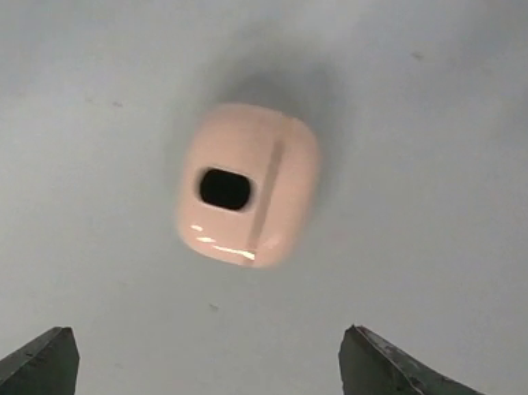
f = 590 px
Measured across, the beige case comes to 1.6 inches.
